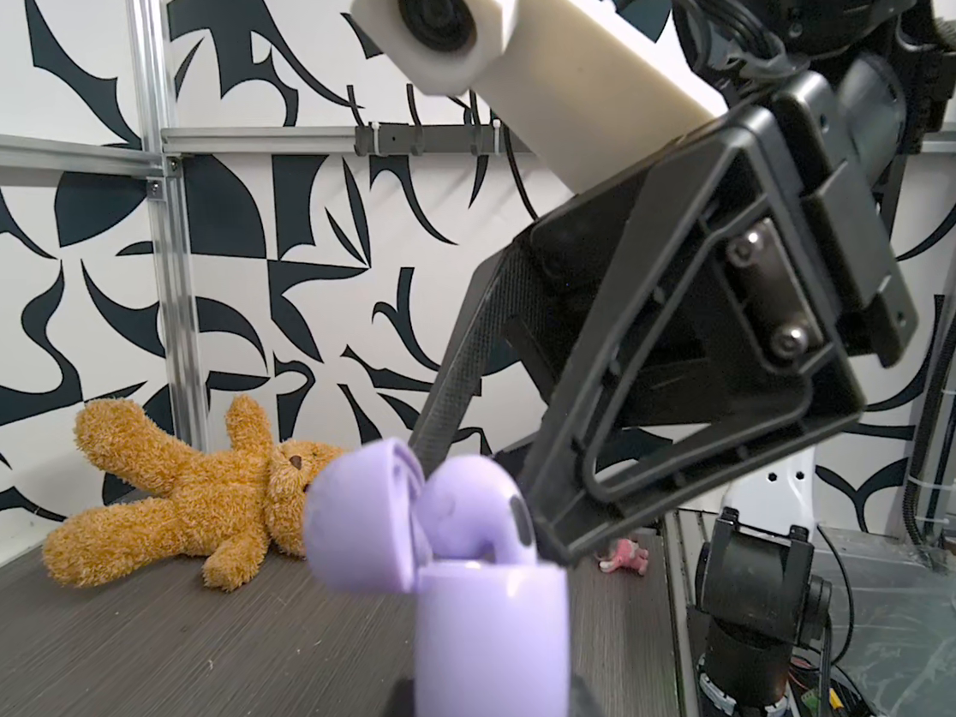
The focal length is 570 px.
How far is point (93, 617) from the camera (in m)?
0.55
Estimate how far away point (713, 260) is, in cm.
11.6
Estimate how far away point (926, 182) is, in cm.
63.3
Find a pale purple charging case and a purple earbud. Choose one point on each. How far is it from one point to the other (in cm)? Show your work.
Pale purple charging case: pixel (487, 677), depth ≈ 6.7 cm
Purple earbud: pixel (475, 511), depth ≈ 7.5 cm
Gap across the image ≈ 1.7 cm
Depth gap = 7.5 - 6.7 = 0.8 cm
Total distance = √(gap across the image² + depth gap²) = √(1.7² + 0.8²) = 1.9 cm
